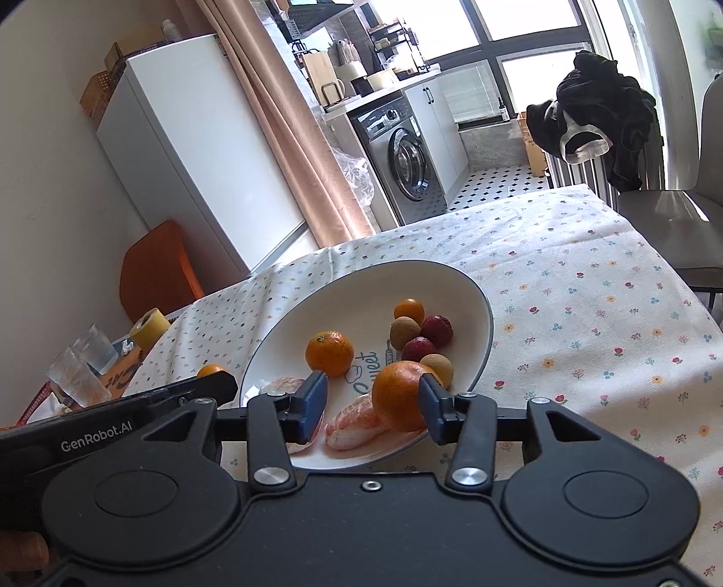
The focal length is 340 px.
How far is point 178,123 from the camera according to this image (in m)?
0.808

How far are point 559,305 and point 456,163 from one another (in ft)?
7.807

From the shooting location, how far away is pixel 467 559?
0.119ft

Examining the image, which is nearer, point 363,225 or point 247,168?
point 247,168

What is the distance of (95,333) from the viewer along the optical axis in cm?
55.5

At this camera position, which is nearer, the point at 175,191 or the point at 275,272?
the point at 275,272

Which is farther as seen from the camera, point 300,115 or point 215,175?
point 300,115

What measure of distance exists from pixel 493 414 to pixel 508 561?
1.97 inches

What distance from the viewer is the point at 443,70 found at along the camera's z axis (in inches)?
86.22

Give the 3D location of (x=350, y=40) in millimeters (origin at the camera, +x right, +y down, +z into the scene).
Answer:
(-175, -2130, 2180)

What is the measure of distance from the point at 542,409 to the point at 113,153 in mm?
1533

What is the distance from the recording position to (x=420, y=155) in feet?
6.217

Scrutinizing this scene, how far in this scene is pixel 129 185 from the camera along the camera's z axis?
1057 millimetres

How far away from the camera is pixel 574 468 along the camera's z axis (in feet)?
0.170

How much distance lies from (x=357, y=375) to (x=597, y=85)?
3.445ft

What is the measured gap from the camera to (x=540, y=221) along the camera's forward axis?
338mm

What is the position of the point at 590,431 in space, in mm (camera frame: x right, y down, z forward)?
(54, 33, 65)
